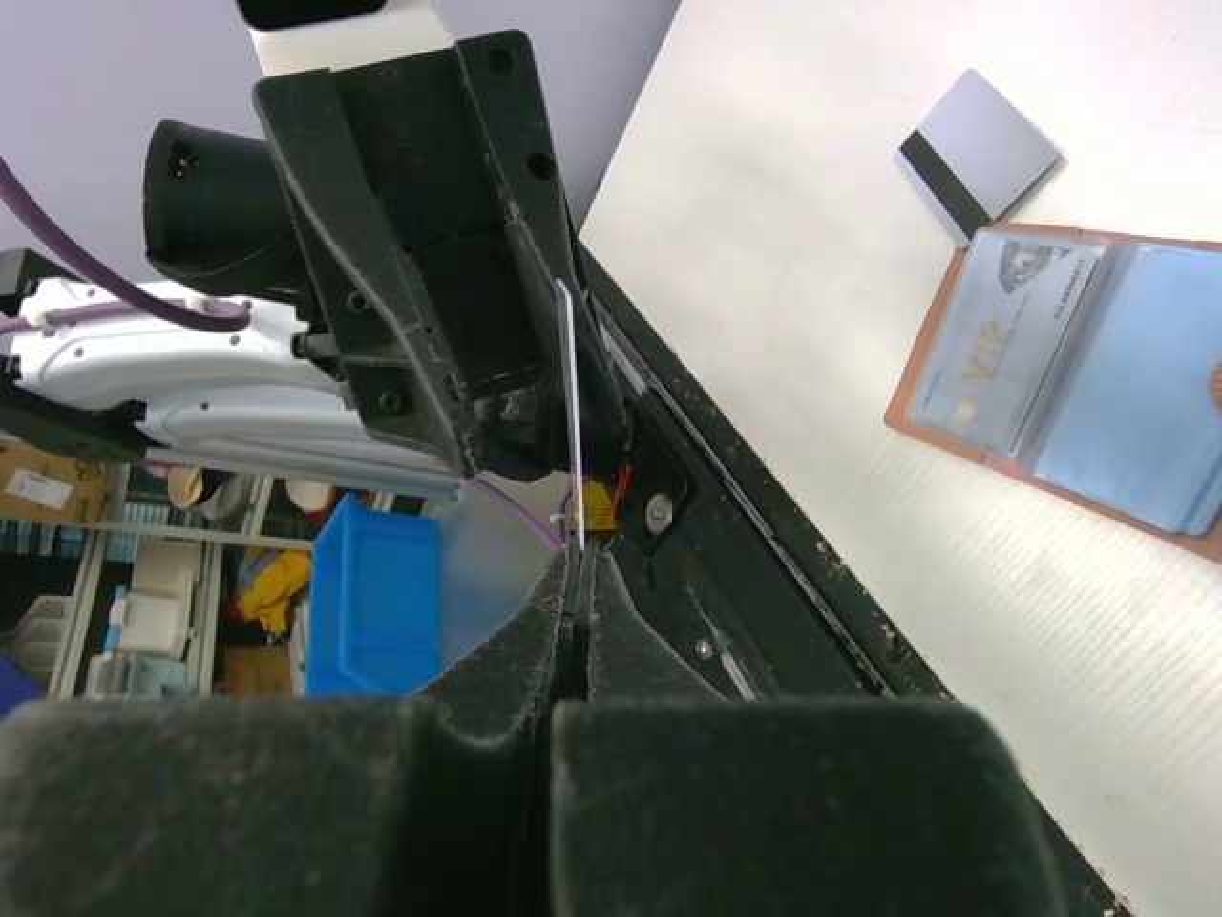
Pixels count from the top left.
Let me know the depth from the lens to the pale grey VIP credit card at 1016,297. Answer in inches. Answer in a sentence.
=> The pale grey VIP credit card at 1016,297 sits about 12.6 inches away.
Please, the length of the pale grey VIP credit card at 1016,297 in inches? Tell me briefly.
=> 3.6 inches.
